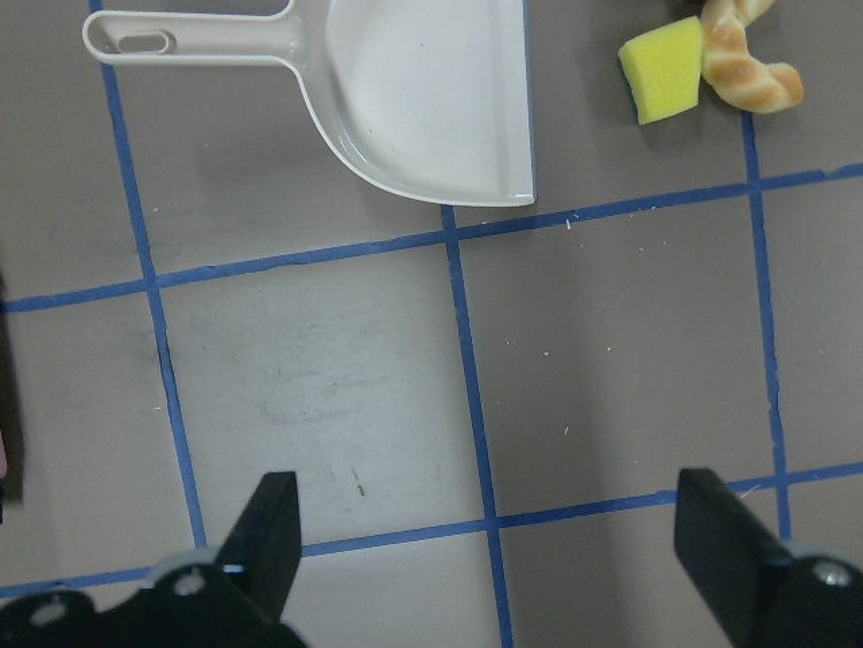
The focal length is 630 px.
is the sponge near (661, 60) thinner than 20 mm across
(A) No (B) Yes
A
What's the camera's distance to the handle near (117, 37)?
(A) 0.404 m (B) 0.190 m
A
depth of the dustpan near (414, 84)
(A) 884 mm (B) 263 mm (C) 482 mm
C
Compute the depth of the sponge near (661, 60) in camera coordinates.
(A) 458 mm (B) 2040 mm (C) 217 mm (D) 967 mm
A
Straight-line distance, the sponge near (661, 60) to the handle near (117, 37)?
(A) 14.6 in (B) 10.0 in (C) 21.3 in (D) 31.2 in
A
